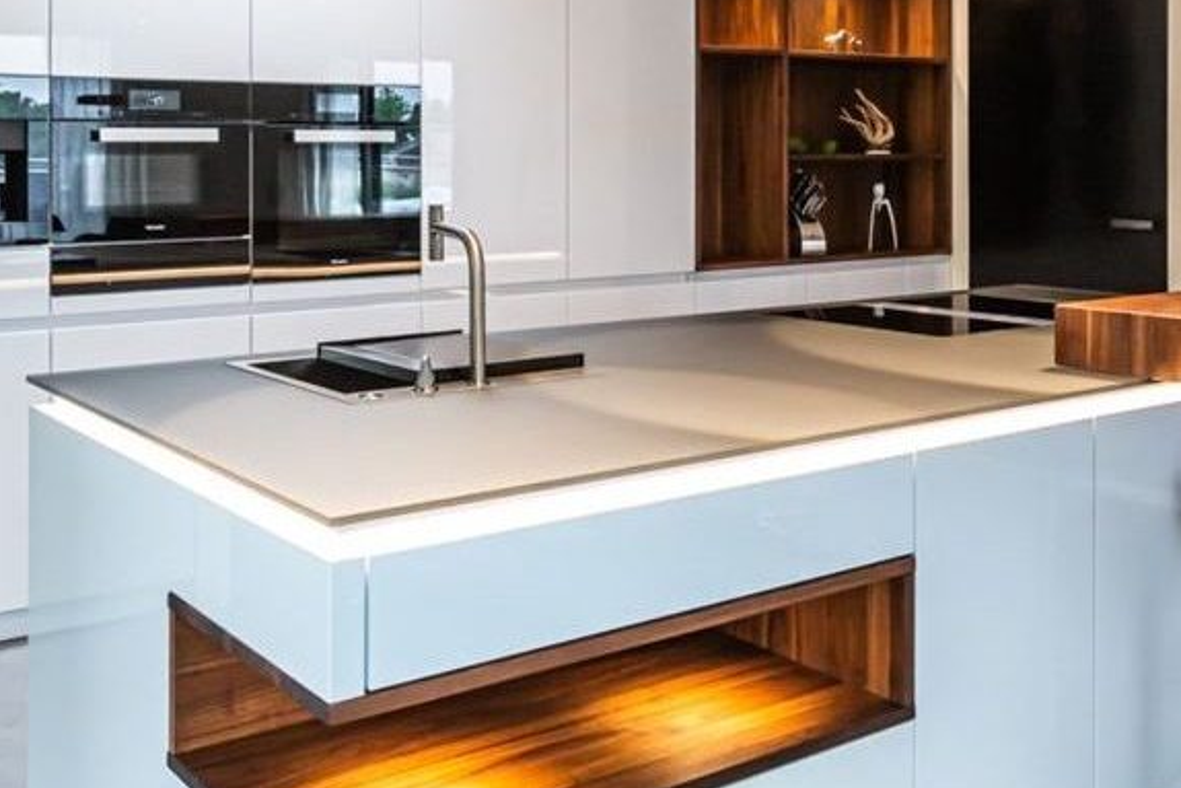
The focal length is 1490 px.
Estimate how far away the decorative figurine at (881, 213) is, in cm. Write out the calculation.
Edges: (883, 182), (882, 250)
Physical size ≈ 29.2 cm
Size in the image = √((883 - 882)² + (250 - 182)²) = 68 px
Depth = focal length × physical size / size in the image = 1490 × 29.2 / 68 = 639.8 cm
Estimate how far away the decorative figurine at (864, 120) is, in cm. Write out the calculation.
Edges: (850, 100), (892, 150)
Physical size ≈ 27.1 cm
Size in the image = √((892 - 850)² + (150 - 100)²) = 65 px
Depth = focal length × physical size / size in the image = 1490 × 27.1 / 65 = 621.2 cm
